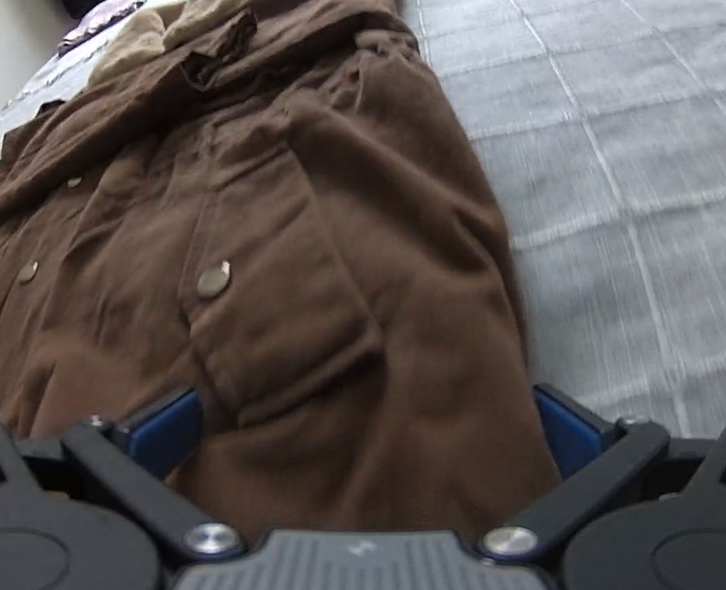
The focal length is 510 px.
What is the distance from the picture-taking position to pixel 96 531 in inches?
2.15

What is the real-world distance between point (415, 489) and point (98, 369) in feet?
0.502

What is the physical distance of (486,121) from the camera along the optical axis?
0.239 metres

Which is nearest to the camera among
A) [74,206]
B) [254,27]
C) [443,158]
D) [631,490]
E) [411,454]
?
[631,490]

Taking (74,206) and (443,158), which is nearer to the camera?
(443,158)

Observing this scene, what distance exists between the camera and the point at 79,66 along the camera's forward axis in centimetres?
94.2

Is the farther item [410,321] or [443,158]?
[443,158]

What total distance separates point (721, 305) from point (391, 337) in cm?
11.4

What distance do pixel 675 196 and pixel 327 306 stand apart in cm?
14.1

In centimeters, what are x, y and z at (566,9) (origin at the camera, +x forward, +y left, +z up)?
(28.7, -13.9, 19.4)

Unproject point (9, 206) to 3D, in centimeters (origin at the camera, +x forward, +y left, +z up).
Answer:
(39.8, 34.0, 8.2)

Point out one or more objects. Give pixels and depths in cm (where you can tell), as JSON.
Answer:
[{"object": "brown coat", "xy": [231, 215]}, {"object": "bed", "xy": [661, 119], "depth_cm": 19.5}]

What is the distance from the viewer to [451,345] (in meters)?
0.157

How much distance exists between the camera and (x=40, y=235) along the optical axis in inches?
13.25

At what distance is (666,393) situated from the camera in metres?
0.131

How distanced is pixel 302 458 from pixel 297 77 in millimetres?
259

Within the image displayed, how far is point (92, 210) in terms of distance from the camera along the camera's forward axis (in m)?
0.300

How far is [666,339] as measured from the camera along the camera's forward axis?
0.141m
